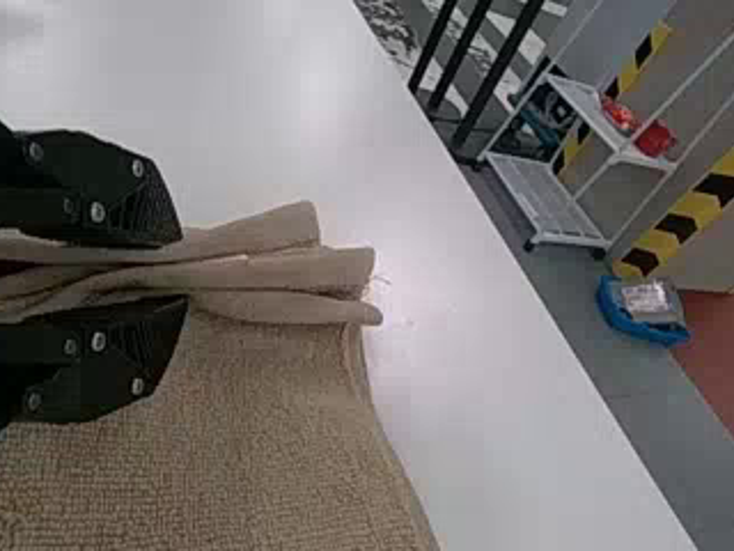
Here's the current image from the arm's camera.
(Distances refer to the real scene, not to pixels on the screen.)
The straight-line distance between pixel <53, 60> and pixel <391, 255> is 28.4cm.
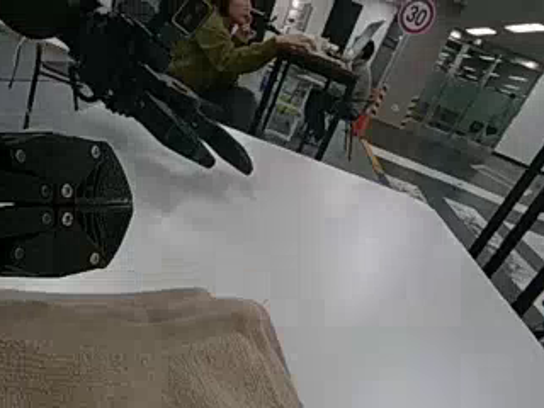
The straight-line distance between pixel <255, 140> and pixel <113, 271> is 44.9cm.
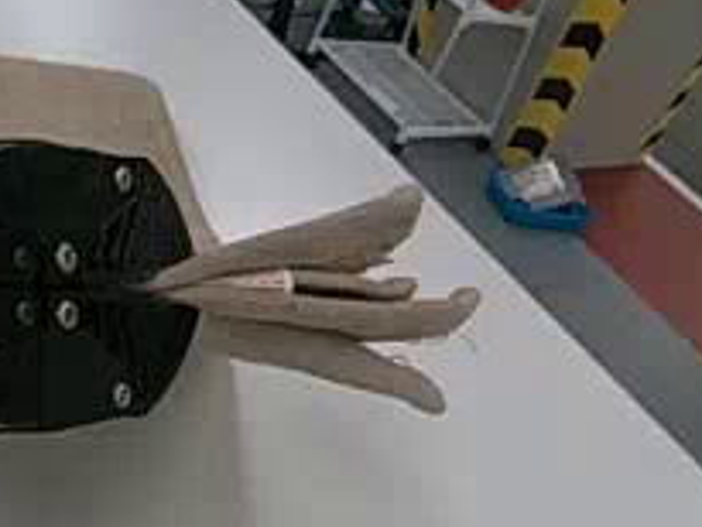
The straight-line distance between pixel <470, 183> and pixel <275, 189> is 189.3cm.
